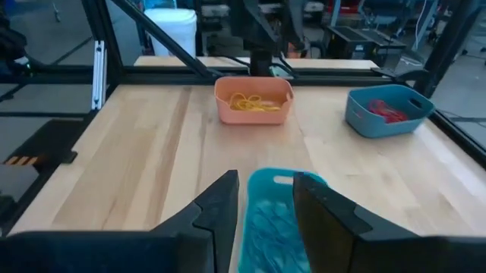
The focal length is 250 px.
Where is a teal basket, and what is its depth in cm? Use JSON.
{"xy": [399, 95], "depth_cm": 53.4}
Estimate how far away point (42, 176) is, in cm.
37.7
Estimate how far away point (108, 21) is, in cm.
53.1
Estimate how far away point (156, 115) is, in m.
0.513
